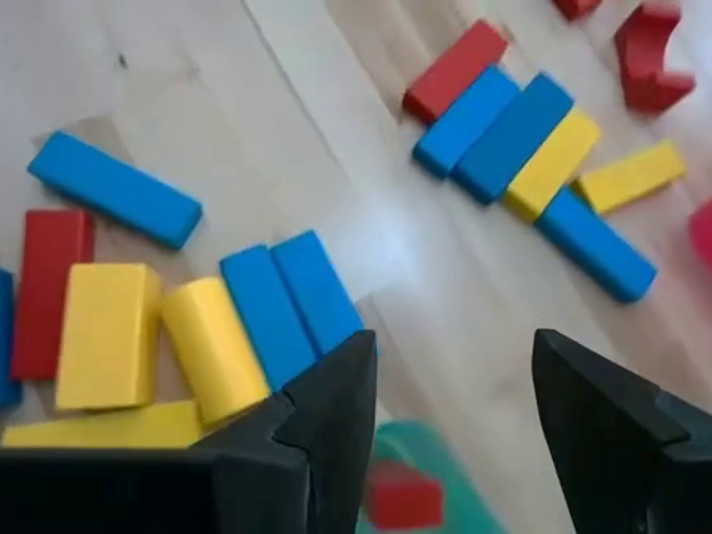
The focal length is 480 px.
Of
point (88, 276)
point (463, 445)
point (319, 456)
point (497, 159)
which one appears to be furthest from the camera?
point (497, 159)

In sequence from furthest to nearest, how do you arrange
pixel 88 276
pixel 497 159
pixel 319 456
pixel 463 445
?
pixel 497 159
pixel 463 445
pixel 88 276
pixel 319 456

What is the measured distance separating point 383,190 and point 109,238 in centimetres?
14.1

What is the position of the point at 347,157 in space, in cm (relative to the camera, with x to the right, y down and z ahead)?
(-0.4, -6.1, 27.3)

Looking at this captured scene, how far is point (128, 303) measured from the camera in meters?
0.215

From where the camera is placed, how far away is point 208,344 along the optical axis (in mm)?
215

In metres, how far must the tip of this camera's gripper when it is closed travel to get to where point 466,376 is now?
0.154

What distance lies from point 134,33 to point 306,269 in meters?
0.166

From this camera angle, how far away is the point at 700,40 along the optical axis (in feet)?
1.072

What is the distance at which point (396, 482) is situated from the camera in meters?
0.163

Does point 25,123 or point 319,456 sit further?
point 25,123

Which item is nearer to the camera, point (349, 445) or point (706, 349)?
point (349, 445)

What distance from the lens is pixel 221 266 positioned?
0.785 feet

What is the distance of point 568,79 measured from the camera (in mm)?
305

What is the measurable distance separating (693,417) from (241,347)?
0.187 metres

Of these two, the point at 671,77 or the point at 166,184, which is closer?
the point at 166,184

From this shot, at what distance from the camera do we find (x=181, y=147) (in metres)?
0.264

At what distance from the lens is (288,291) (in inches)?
9.35

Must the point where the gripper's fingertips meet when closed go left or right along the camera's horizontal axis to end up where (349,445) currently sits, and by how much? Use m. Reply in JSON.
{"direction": "left", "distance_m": 0.023}

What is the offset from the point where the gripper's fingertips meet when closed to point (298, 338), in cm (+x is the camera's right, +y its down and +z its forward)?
(-4.8, 1.4, 11.9)

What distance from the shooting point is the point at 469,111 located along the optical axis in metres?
0.273

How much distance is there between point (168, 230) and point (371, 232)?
0.331 feet

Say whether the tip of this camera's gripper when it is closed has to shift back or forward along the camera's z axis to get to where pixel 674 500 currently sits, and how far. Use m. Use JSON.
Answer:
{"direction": "back", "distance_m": 0.054}

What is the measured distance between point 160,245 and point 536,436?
21.8cm

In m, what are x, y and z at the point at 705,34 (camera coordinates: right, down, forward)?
(0.259, -0.173, 0.329)

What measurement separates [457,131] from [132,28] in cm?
18.8

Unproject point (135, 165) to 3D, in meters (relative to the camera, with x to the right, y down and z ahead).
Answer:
(-0.112, -0.052, 0.259)
